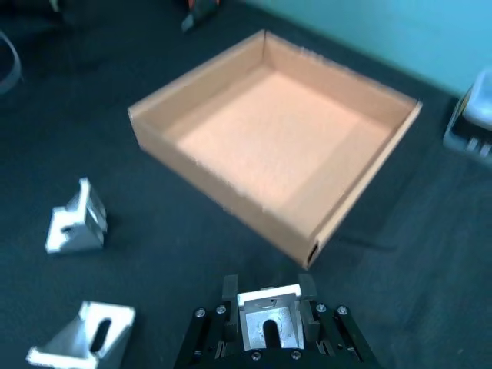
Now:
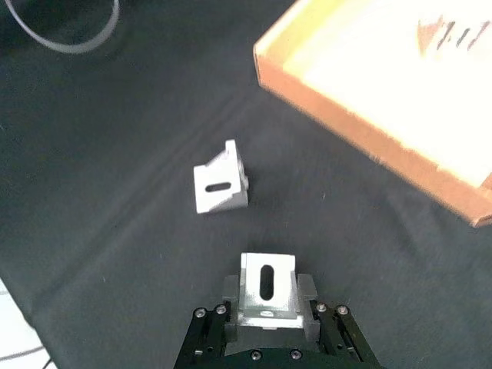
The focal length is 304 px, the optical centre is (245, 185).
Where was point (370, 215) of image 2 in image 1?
[218, 258]
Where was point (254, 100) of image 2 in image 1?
[131, 158]
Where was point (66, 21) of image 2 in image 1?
out of view
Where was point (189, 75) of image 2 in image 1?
[77, 134]
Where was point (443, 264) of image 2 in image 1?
hidden
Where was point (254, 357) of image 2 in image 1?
on the gripper
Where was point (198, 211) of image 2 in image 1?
[48, 251]
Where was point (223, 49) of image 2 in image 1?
[114, 117]
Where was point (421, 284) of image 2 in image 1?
hidden
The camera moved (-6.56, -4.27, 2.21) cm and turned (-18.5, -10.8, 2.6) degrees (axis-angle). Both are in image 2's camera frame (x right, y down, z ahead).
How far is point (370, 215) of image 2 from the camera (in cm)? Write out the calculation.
Same point in image 1: (218, 258)
Lens distortion: small
With the camera's turn undone = (218, 258) rotated by (18.5, 10.8, -2.6) degrees = (277, 158)
Parallax in x = 277 - 370 = -93 px
Pixels from centre = 277 - 245 = 32 px
Depth = (focal length * move right - pixels from centre * move ahead) / parallax = (304 * (-6.56) - 32 * 2.21) / (-93) = (-1994.24 - 70.72) / (-93) = -2064.96 / (-93) = 22.2 cm
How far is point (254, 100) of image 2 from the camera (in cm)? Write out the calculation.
Same point in image 1: (131, 158)
Lens distortion: small
With the camera's turn undone = (131, 158) rotated by (18.5, 10.8, -2.6) degrees = (183, 61)
Parallax in x = 183 - 254 = -71 px
Pixels from centre = 183 - 245 = -62 px
Depth = (focal length * move right - pixels from centre * move ahead) / parallax = (304 * (-6.56) - (-62) * 2.21) / (-71) = (-1994.24 - (-137.02)) / (-71) = -1857.22 / (-71) = 26.2 cm
